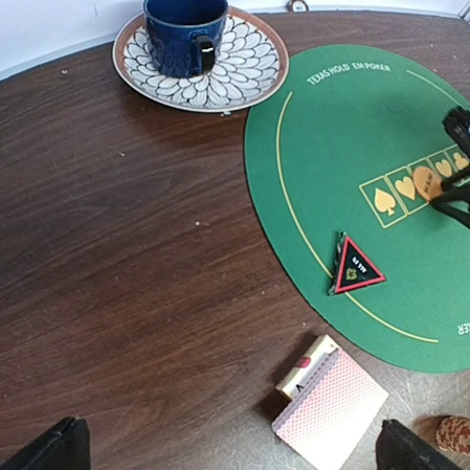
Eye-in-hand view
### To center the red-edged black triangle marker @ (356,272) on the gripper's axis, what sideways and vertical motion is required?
0.126 m right / 0.061 m down

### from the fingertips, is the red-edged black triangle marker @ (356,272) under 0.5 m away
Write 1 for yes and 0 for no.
1

